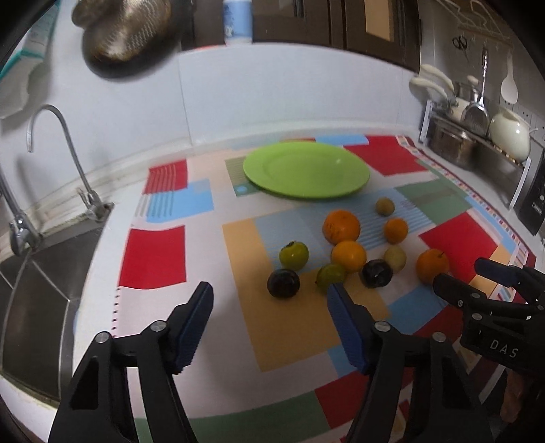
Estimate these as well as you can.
Work out how much farther point [377, 138] lies from the camera than point [418, 340] does.
(A) 4.45 metres (B) 0.93 metres (C) 2.03 metres (D) 0.42 metres
D
In this picture, how far from the camera is point [114, 126]?
(A) 0.30 metres (B) 0.17 metres
A
Camera distance of point [139, 188]?
(A) 0.37 metres (B) 0.73 metres
A
Depth of point [253, 380] from the viewer?
(A) 0.05 metres (B) 0.13 metres (C) 0.08 metres (D) 0.03 metres
B
Need depth of point [415, 105] from the camera.
(A) 0.25 metres (B) 1.65 metres (C) 0.47 metres (D) 0.88 metres
C
Tell me how far into the scene point [222, 255] sits, measured from the camera.
(A) 0.23 metres (B) 0.16 metres
A
